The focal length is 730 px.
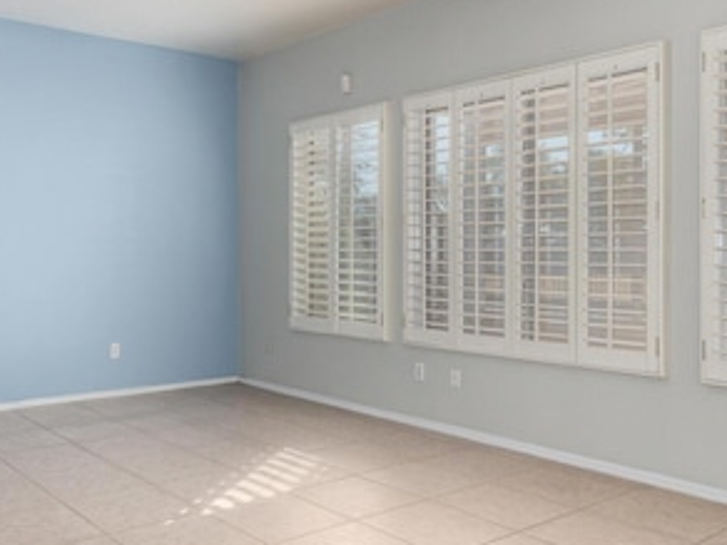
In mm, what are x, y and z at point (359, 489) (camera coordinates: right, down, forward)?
(-48, 1105, 3893)

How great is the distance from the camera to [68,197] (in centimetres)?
550

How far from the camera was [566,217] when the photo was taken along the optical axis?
4.45m

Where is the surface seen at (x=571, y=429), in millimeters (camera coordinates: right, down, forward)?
(1124, 874, 4504)

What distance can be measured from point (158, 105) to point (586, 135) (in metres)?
3.48

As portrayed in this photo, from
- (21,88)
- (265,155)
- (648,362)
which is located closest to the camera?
(648,362)

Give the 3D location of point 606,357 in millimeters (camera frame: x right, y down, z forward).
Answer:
(1259, 444, 4316)

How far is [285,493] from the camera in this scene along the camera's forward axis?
3753 mm

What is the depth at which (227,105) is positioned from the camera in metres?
6.61

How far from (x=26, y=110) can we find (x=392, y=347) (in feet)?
10.8

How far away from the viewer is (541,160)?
14.9 ft

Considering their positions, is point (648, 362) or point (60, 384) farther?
point (60, 384)

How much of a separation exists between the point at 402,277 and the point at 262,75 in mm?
2371

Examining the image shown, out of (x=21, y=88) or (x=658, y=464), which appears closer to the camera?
(x=658, y=464)

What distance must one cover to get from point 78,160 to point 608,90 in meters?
3.80

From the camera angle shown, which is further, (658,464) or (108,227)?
(108,227)

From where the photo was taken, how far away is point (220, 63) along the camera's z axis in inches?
257

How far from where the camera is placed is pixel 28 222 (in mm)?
5278

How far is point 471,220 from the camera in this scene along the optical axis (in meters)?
4.92

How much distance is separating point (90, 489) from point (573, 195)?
308cm

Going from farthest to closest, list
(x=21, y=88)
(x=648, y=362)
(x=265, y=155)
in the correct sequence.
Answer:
(x=265, y=155) > (x=21, y=88) > (x=648, y=362)

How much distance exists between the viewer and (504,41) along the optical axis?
4740 mm

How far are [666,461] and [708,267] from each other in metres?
1.02
